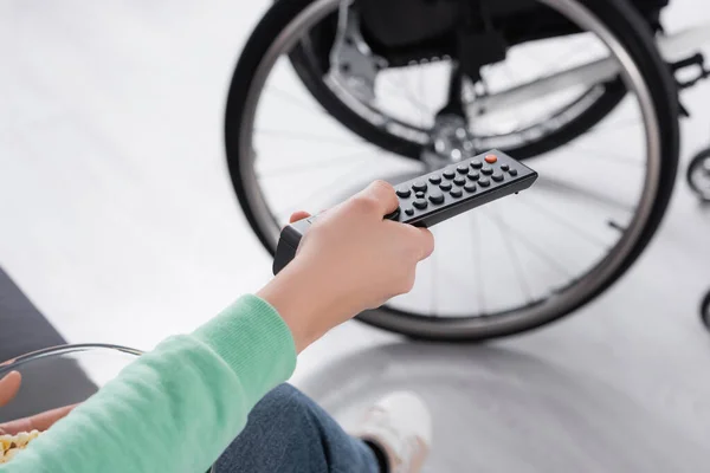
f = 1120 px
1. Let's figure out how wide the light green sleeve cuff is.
Around 70 millimetres across.
